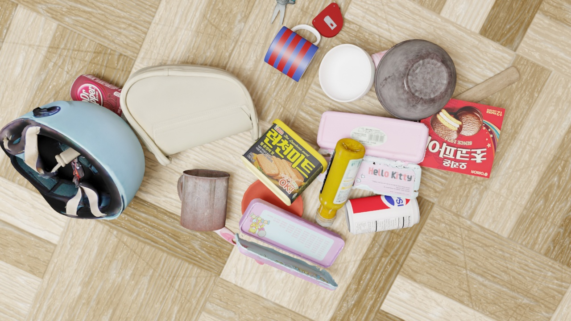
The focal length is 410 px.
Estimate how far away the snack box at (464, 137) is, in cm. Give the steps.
Opposite edges: (420, 122), (499, 137)
Real size ≈ 15.2 cm
Apparent size = √((499 − 420)² + (137 − 122)²) = 80 px
Distance from the camera = focal length × real size / apparent size = 410 × 15.2 / 80 = 77.9 cm
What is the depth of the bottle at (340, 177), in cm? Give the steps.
Opposite edges: (354, 139), (322, 226)
Real size ≈ 17.4 cm
Apparent size = √((354 − 322)² + (226 − 139)²) = 93 px
Distance from the camera = focal length × real size / apparent size = 410 × 17.4 / 93 = 76.7 cm
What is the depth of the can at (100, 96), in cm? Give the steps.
Opposite edges: (69, 92), (121, 110)
Real size ≈ 10.5 cm
Apparent size = √((121 − 69)² + (110 − 92)²) = 55 px
Distance from the camera = focal length × real size / apparent size = 410 × 10.5 / 55 = 78.3 cm
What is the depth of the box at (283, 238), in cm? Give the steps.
Opposite edges: (234, 236), (336, 283)
Real size ≈ 21.0 cm
Apparent size = √((336 − 234)² + (283 − 236)²) = 112 px
Distance from the camera = focal length × real size / apparent size = 410 × 21.0 / 112 = 76.9 cm
